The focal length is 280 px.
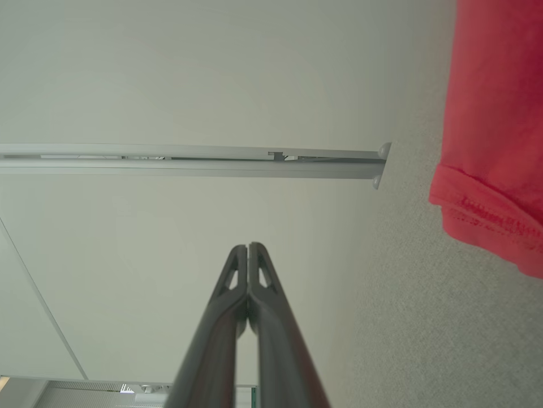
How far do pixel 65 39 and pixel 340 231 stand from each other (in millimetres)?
764

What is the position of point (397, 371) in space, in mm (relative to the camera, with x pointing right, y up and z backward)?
(133, -177, -292)

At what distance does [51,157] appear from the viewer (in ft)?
2.187

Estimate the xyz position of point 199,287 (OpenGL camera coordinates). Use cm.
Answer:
(-23.3, -26.7, -86.9)

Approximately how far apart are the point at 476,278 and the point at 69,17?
0.760 m

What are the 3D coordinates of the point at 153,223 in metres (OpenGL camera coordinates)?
(-0.332, -0.054, -0.756)

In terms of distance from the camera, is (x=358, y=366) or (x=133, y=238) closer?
(x=358, y=366)

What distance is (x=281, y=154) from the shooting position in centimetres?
67.7

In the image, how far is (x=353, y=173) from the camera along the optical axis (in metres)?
0.696

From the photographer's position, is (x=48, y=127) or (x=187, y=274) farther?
(x=187, y=274)

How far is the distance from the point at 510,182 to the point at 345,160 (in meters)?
0.570

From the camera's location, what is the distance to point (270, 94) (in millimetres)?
609

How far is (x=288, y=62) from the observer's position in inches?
22.86

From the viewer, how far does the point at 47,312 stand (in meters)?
0.926

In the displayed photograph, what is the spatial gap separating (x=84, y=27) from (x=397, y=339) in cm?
74.8

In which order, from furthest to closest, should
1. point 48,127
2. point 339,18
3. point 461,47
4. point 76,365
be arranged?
1. point 76,365
2. point 48,127
3. point 339,18
4. point 461,47

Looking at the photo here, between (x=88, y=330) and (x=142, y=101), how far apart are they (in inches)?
35.63

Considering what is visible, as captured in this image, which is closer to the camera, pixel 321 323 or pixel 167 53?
pixel 167 53

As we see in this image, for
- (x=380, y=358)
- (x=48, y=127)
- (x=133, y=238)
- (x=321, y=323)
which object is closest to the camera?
(x=380, y=358)

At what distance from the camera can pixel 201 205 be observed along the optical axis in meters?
0.731

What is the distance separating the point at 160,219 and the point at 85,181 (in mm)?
215

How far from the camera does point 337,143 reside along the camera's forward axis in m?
0.666

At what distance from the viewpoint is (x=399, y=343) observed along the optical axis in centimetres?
29.2
